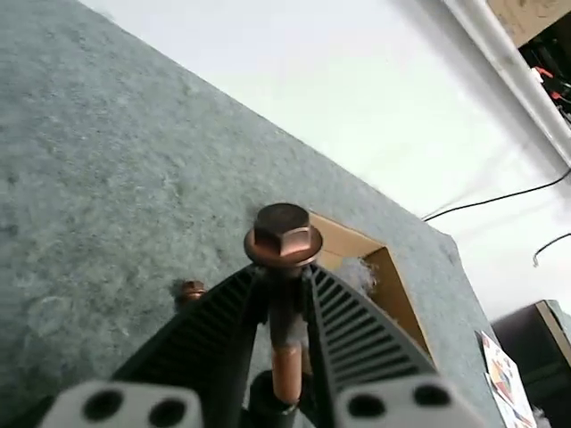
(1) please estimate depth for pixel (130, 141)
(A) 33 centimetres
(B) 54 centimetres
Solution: A
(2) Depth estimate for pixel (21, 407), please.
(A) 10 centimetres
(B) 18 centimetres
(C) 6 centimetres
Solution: B
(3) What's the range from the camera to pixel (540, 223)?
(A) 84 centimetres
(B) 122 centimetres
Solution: A
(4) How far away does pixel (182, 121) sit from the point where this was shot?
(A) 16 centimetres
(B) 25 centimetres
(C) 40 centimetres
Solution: C
